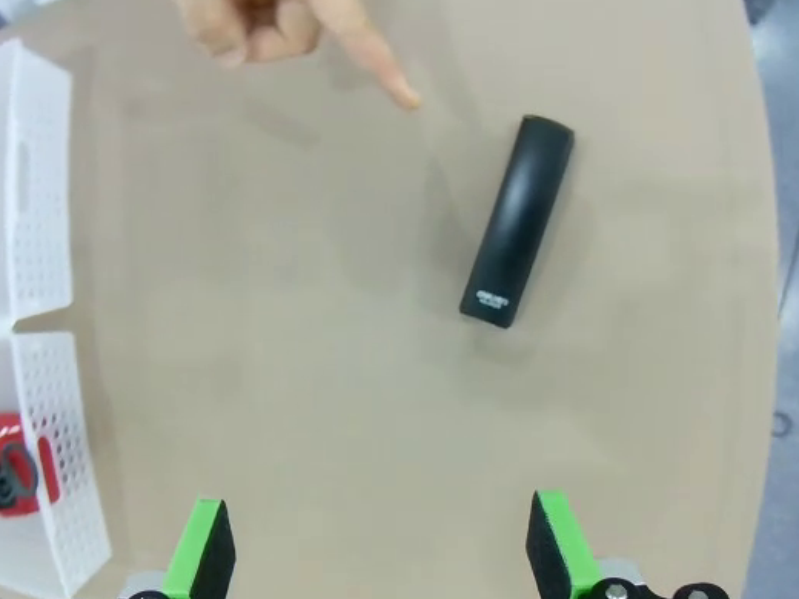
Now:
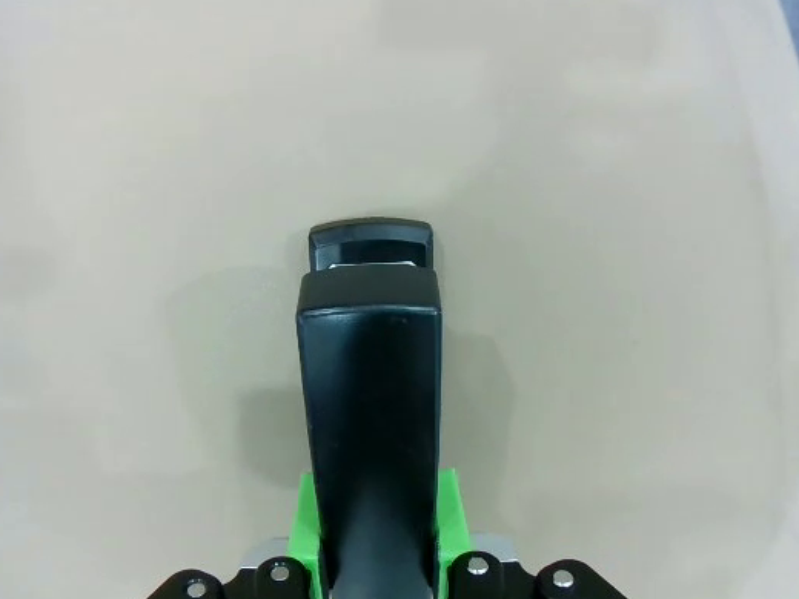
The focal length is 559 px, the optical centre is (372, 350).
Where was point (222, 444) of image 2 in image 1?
[435, 213]
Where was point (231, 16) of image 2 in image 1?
[505, 29]
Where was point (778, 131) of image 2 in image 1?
[747, 146]
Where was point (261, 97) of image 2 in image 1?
[509, 65]
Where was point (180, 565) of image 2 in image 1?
[373, 287]
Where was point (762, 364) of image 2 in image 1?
[727, 268]
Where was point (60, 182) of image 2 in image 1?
[403, 68]
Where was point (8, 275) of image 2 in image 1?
[354, 100]
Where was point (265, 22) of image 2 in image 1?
[519, 36]
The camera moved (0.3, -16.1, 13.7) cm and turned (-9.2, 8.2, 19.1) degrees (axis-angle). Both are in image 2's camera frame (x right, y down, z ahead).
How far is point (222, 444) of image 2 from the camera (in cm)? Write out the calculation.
In image 1: (435, 213)
Lens distortion: small
With the camera's turn undone = (435, 213) rotated by (9.2, -8.2, -19.1) degrees = (291, 114)
Parallax in y = 114 − 444 = -330 px
Pixels from centre = 114 − 350 = -236 px
Depth = (focal length × move down − pixels from centre × move ahead) / parallax = (559 × (-16.1) − (-236) × 13.7) / (-330) = (-8999.9 − (-3233.2)) / (-330) = -5766.7 / (-330) = 17.5 cm
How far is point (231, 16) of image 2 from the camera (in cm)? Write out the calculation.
In image 1: (505, 29)
Lens distortion: too large to triangulate
Depth ≈ 12.7 cm
